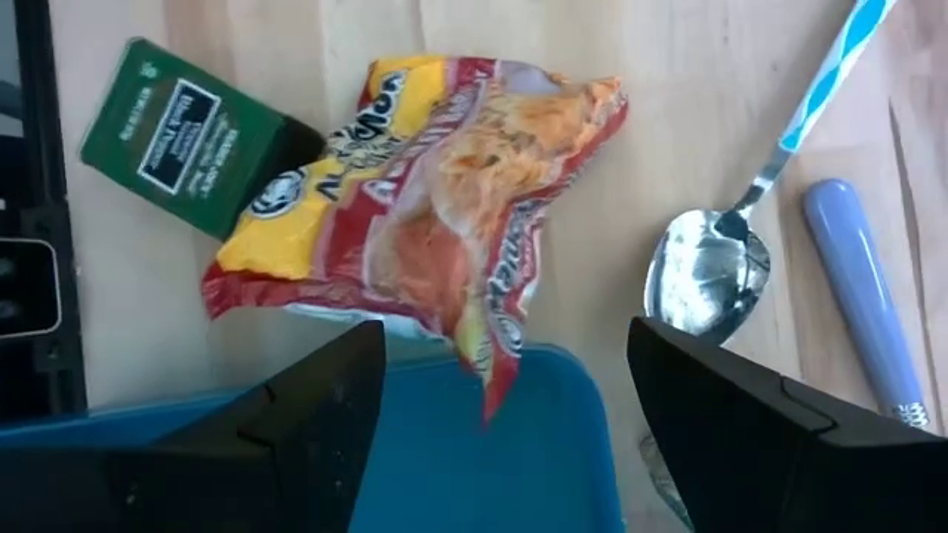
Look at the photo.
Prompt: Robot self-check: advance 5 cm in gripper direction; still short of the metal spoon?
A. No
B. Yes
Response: B.

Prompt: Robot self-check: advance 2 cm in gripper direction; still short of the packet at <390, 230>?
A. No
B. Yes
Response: B.

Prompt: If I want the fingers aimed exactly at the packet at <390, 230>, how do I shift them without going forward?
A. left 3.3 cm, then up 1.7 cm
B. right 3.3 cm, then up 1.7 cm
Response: A.

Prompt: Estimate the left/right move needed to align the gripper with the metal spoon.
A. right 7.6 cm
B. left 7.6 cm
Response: A.

